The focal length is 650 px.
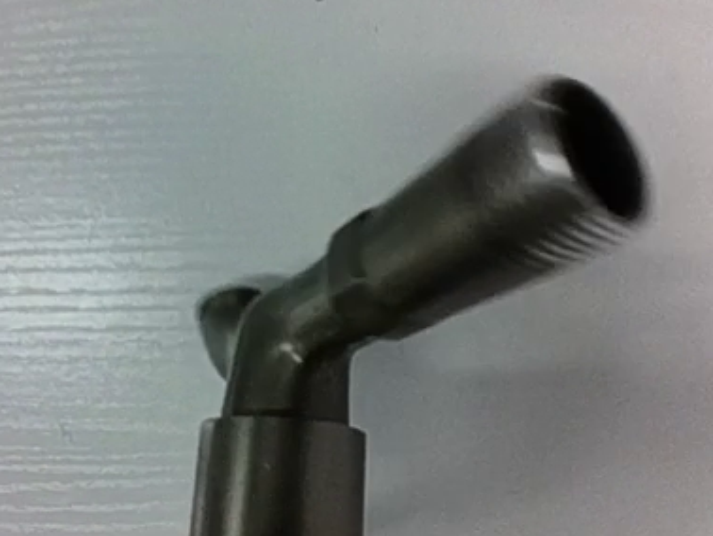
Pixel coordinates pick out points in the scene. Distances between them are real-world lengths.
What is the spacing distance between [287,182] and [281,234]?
13 mm

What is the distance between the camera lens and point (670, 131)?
171mm

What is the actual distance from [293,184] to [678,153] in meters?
0.111

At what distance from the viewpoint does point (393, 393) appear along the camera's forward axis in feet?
0.536

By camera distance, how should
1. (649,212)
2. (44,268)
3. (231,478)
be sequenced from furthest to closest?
(649,212) > (44,268) > (231,478)

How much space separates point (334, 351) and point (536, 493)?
0.343 feet

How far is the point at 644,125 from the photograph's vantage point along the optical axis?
16.9 cm

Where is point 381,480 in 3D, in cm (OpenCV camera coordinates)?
(0.7, 5.5, 16.4)

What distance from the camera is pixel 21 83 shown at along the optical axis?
0.475 feet

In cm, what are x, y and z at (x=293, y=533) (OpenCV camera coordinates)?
(-0.9, 3.9, 9.0)

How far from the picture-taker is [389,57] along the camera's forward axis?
0.518 feet

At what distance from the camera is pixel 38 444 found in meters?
0.151

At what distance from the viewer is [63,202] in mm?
148

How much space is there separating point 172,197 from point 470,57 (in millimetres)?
84

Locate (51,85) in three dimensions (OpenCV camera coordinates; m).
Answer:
(-0.076, -0.046, 0.146)

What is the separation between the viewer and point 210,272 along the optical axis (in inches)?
6.09

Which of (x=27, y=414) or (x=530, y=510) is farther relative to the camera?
(x=530, y=510)

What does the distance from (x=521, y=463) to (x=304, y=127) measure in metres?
0.106

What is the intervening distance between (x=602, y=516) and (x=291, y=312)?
132 millimetres

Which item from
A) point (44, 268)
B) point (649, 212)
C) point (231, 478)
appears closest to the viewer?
point (231, 478)

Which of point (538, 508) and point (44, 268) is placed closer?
point (44, 268)

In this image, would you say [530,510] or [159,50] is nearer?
[159,50]

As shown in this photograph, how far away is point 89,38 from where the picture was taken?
0.481 ft
